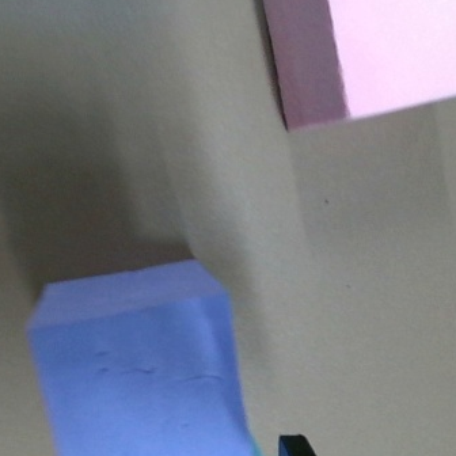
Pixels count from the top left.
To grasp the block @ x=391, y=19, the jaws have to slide right.
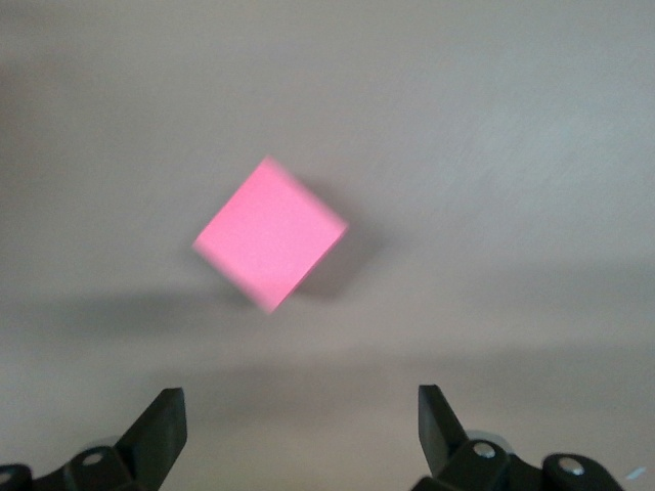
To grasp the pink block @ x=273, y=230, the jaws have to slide left.
